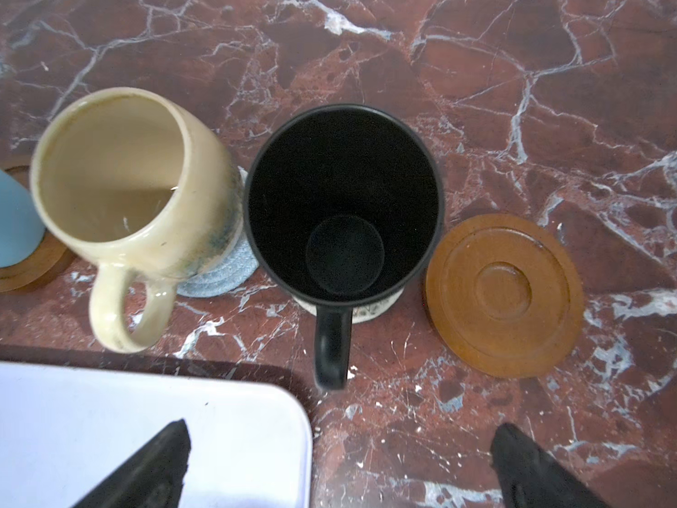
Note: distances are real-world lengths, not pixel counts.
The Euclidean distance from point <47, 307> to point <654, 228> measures 0.476 meters.
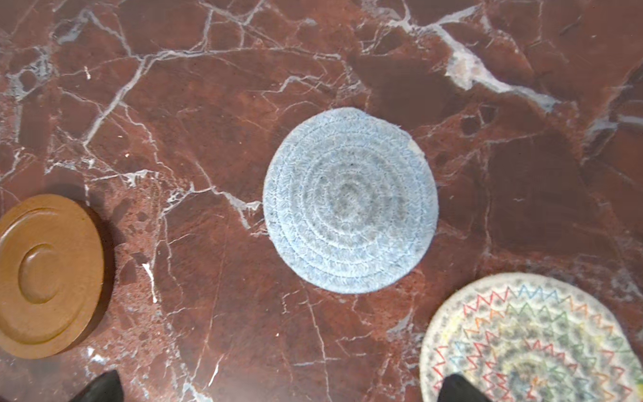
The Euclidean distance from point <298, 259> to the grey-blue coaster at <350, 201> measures 0.046 meters.
